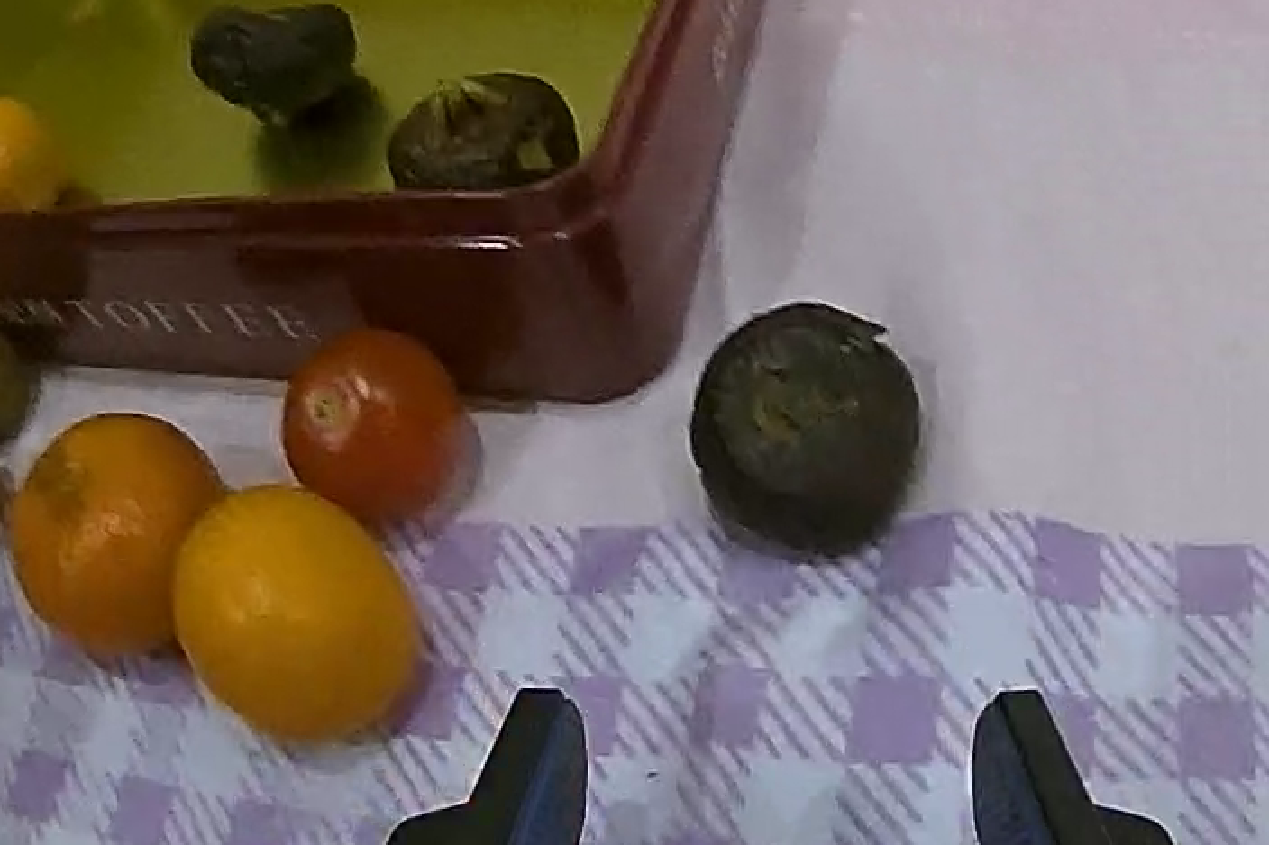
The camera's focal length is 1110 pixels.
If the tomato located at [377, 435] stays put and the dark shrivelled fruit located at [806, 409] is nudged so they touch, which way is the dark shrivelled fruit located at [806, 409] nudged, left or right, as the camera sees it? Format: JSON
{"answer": "left"}
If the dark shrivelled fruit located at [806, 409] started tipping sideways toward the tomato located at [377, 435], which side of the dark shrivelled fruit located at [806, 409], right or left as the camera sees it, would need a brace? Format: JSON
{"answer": "left"}
